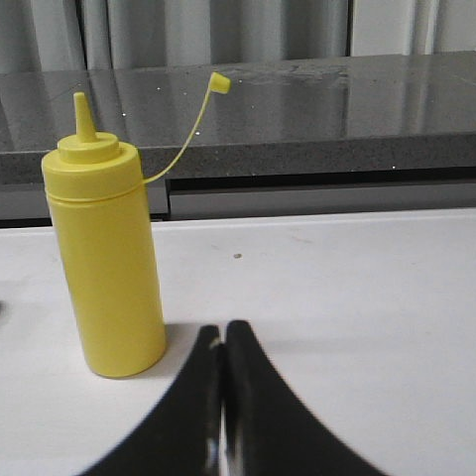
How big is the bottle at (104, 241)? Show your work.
True size ~ 20.0 cm
Edges: (78, 92), (128, 374)
Size in pixels = sqrt((128 - 78)**2 + (374 - 92)**2) = 286 px
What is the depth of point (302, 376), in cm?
35.6
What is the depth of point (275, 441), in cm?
6.8
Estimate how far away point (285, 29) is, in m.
1.080
